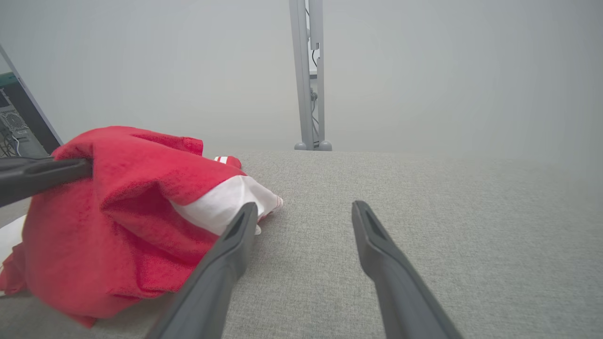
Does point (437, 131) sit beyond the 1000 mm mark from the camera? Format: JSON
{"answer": false}
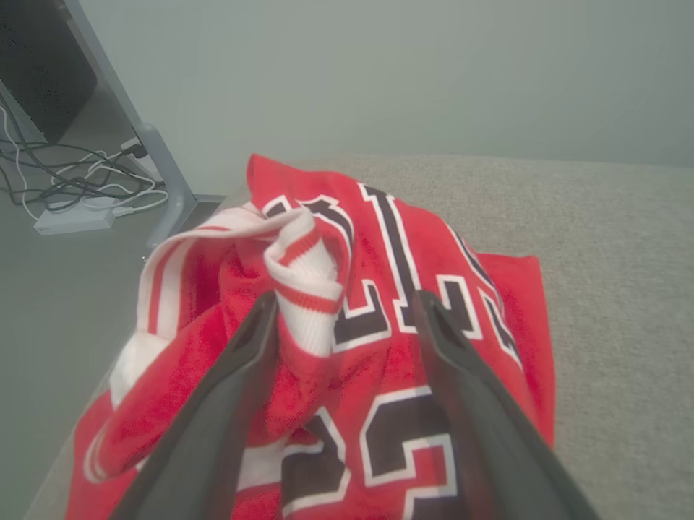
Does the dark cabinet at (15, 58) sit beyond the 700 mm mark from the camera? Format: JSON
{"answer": true}
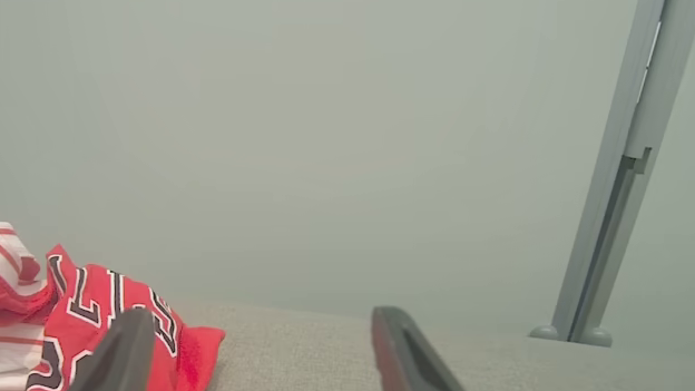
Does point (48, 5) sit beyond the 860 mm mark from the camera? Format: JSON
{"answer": false}
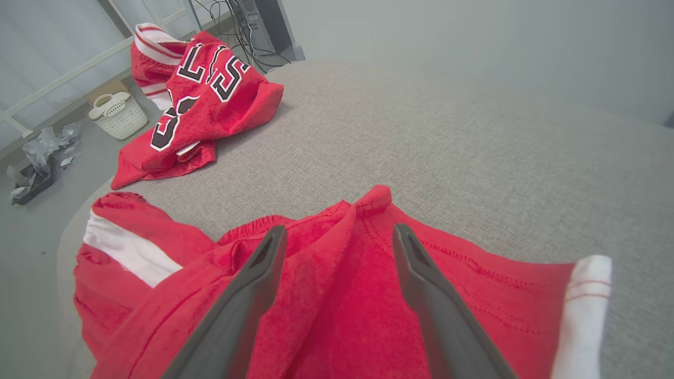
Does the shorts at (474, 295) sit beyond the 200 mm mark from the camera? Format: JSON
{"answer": false}
